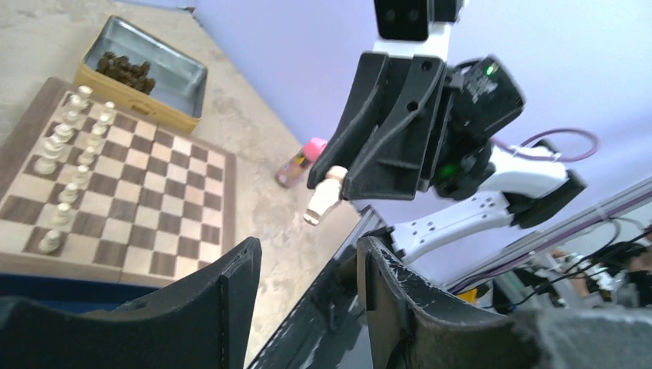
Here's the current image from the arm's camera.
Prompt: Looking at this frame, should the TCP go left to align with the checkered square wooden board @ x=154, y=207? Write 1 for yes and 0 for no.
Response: 1

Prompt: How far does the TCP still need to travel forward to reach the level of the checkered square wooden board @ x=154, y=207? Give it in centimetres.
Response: 19.8 centimetres

